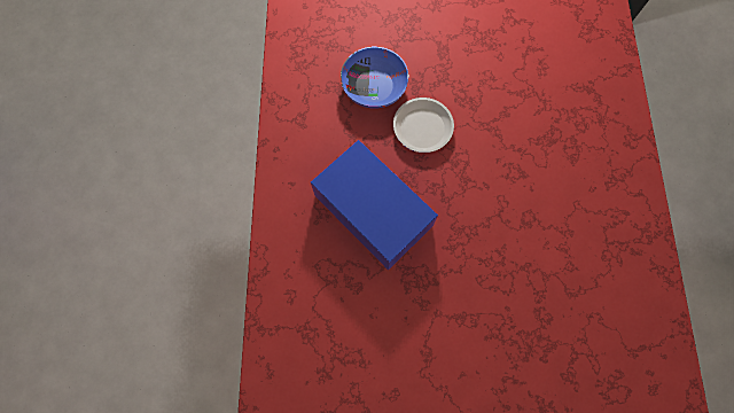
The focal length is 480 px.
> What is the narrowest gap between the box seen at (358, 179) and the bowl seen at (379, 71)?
About 80mm
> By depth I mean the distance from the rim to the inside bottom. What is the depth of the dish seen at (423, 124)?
About 14mm
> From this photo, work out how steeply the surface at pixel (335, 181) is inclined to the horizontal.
About 0°
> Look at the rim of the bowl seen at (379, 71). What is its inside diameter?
About 117mm
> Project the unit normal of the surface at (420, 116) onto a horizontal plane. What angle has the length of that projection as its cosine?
About 90°
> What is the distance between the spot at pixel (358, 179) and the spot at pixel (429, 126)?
About 188mm
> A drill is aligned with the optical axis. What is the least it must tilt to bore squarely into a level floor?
About 17°
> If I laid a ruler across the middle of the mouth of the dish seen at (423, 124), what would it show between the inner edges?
About 98mm
